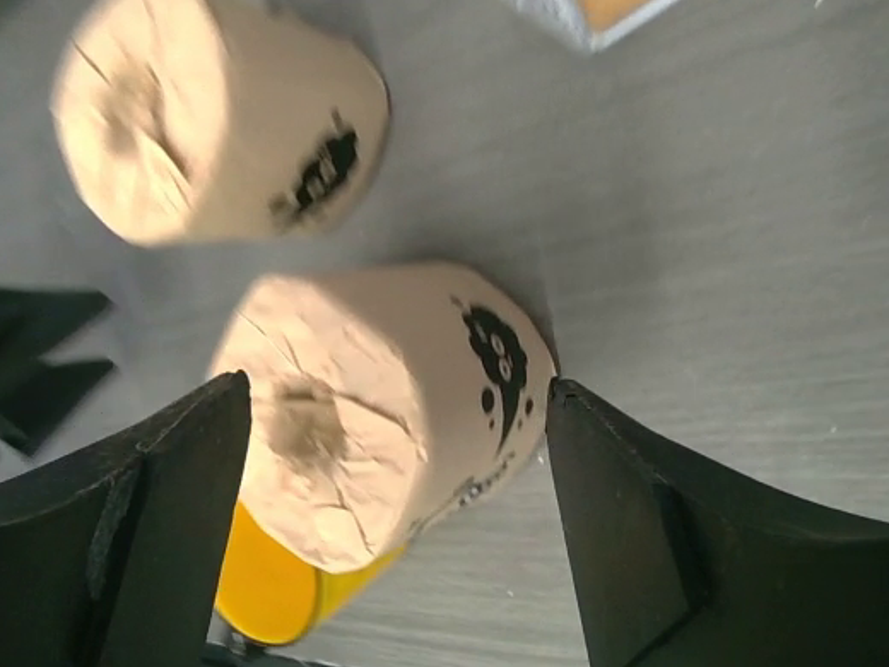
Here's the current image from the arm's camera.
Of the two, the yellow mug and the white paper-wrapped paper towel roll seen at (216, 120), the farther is the yellow mug.
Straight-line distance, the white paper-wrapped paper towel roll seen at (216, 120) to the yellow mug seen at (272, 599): 213 millimeters.
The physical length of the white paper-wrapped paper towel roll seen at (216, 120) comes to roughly 146 millimeters.
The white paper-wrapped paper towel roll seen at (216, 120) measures 102 millimeters across.
